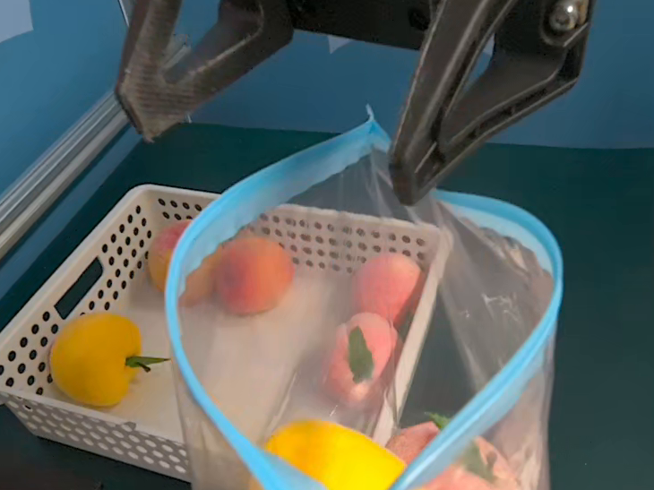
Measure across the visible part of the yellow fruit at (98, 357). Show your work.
True size ≈ 7.1 cm
Edge pixels: (67, 325), (129, 389)
Apparent size = √((129 − 67)² + (389 − 325)²) = 89 px
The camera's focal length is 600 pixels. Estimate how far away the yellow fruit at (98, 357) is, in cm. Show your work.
Distance = focal length × true size / apparent size = 600 × 7.1 / 89 = 47.9 cm
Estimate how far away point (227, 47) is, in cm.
16.5
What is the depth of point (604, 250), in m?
0.599
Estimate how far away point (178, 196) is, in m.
0.603
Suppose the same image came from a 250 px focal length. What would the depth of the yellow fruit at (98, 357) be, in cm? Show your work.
Distance = focal length × true size / apparent size = 250 × 7.1 / 89 = 19.9 cm
